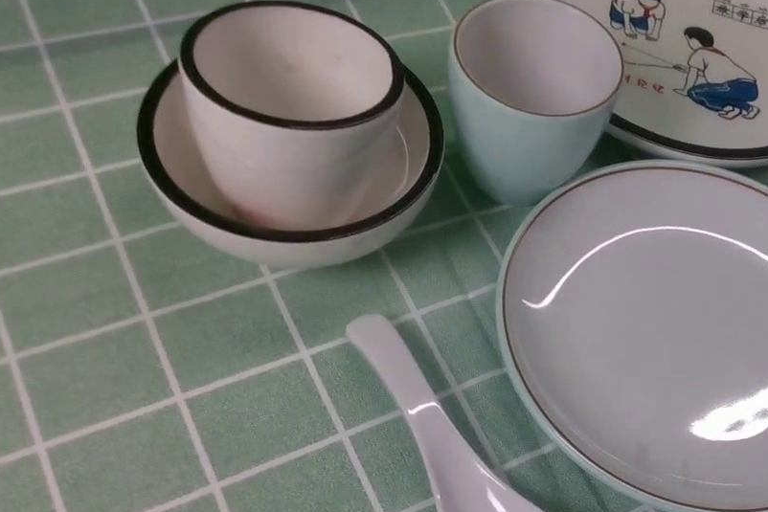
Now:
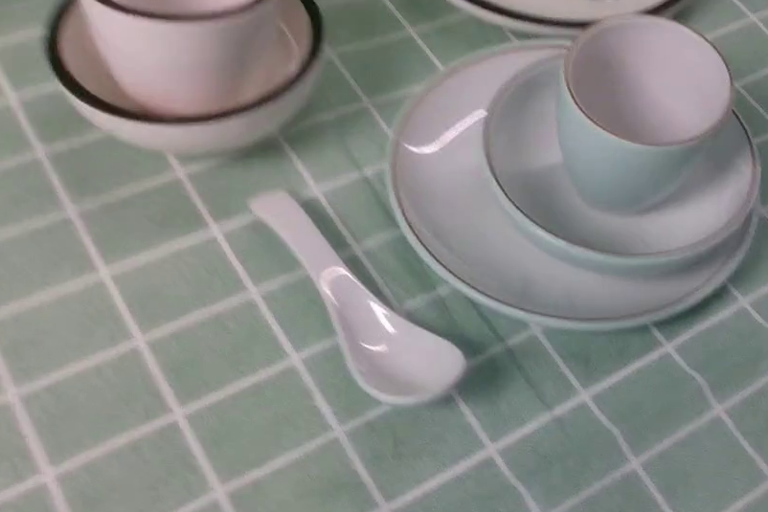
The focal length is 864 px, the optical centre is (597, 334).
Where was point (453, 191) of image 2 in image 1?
[569, 333]
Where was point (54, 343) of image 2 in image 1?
[114, 481]
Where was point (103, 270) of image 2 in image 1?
[179, 393]
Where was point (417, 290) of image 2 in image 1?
[520, 445]
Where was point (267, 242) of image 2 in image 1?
[360, 373]
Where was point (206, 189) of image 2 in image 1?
[296, 303]
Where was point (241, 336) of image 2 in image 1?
[327, 489]
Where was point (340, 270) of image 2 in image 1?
[440, 419]
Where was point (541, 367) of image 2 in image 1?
out of view
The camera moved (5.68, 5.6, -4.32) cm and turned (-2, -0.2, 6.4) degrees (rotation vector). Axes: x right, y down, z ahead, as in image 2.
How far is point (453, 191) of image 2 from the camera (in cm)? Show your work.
Match in image 1: (569, 333)
Lens distortion: small
With the camera's turn undone = (569, 333) rotated by (2, 0.2, -6.4) degrees = (570, 306)
Shift in x = 570 - 453 = 117 px
Pixels from centre = 570 - 597 = -27 px
Depth = (focal length × move right - pixels from centre × move ahead) / shift = (864 × 5.68 - (-27) × (-4.32)) / 117 = (4907.52 - 116.64) / 117 = 4790.88 / 117 = 40.9 cm
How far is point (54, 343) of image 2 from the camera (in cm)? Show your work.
Match in image 1: (114, 481)
Lens distortion: small
With the camera's turn undone = (114, 481) rotated by (2, 0.2, -6.4) degrees = (139, 502)
Shift in y = 502 - 343 = 159 px
Pixels from centre = 502 - 334 = 168 px
Depth = (focal length × move down - pixels from centre × move ahead) / shift = (864 × 5.6 - 168 × (-4.32)) / 159 = (4838.4 - (-725.76)) / 159 = 5564.16 / 159 = 35.0 cm
